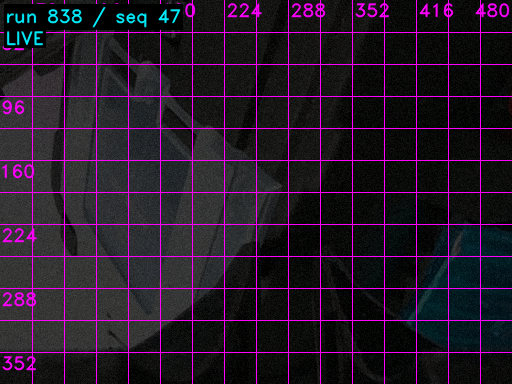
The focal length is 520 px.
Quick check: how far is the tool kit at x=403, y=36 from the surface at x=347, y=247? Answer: about 6.7 centimeters
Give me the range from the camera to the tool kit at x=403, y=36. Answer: about 11.7 centimeters
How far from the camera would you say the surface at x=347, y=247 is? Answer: about 15.8 centimeters
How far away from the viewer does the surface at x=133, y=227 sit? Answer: about 21.2 centimeters
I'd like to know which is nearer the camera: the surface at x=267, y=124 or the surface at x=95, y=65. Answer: the surface at x=267, y=124
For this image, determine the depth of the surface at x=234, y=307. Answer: about 9.7 centimeters
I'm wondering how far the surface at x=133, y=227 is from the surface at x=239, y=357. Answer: about 14.0 centimeters
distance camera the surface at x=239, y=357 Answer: about 8.0 centimeters
